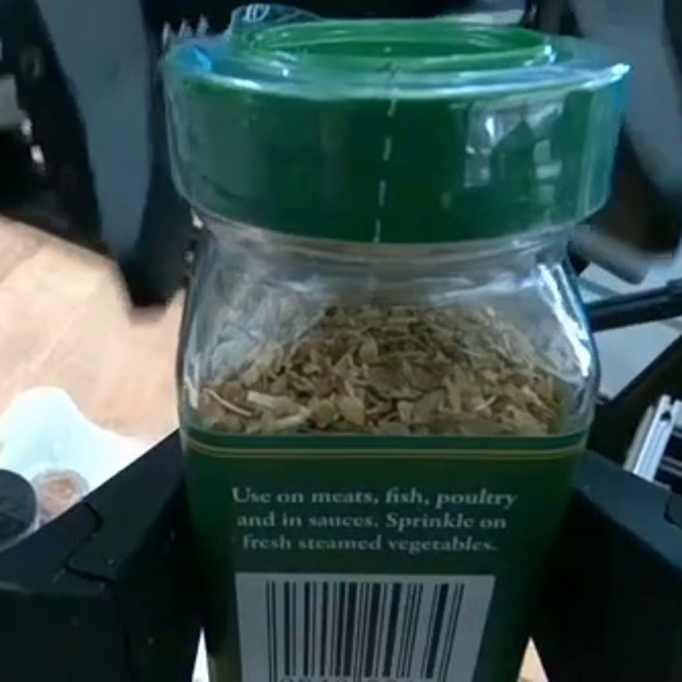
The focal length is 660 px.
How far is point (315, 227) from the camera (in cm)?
5.6
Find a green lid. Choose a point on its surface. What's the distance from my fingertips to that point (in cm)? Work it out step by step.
Where the fingertips would meet: pixel (346, 437), depth ~ 11.0 cm
Green lid: pixel (372, 131), depth ~ 5.1 cm
Forward = object depth - fingertip depth = 5.1 - 11.0 = -5.9 cm
Right of the fingertips ~ -0.3 cm
Down from the fingertips ~ -3.4 cm
Straight-line distance = sqrt(forward**2 + right**2 + down**2) = sqrt((-5.9)**2 + (-0.3)**2 + (-3.4)**2) = 6.8 cm
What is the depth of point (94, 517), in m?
0.070
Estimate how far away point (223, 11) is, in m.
0.148
